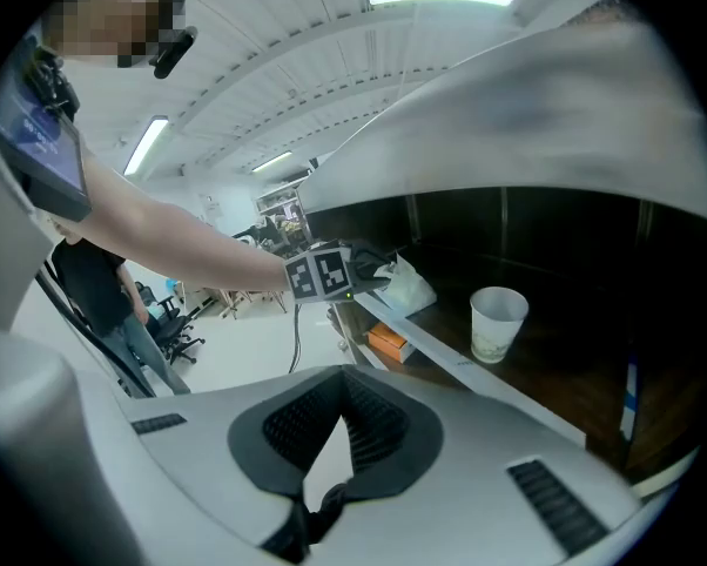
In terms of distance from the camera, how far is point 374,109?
2.522 metres

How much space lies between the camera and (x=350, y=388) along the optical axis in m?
0.096

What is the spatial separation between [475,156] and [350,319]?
0.627 meters

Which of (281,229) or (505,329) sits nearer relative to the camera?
(505,329)

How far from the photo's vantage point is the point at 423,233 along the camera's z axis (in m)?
0.649

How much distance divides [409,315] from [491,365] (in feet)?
0.567

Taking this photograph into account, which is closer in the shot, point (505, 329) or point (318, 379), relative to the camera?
point (318, 379)

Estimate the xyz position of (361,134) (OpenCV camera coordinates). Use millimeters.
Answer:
(9, -155, 150)

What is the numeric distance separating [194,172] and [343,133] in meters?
3.249

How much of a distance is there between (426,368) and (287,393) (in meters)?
0.536

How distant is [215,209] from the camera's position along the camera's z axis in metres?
2.980

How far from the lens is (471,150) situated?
81 mm

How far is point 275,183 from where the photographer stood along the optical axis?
3.901 meters

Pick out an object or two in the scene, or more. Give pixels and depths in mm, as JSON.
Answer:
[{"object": "cup", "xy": [496, 323], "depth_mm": 163}, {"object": "orange box", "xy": [388, 345], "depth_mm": 570}]

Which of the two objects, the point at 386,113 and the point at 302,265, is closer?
the point at 386,113

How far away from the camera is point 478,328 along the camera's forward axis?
0.190 m

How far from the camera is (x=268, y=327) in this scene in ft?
6.577

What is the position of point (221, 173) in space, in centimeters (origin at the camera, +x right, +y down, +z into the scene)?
(-294.3, -243.3, 293.9)
